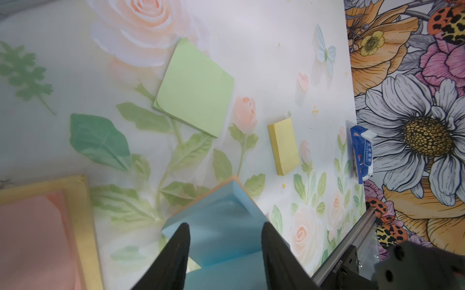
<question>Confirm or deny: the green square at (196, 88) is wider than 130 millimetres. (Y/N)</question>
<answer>N</answer>
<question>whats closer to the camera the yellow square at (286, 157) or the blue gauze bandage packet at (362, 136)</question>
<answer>yellow square</answer>
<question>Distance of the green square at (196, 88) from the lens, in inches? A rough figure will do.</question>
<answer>7</answer>
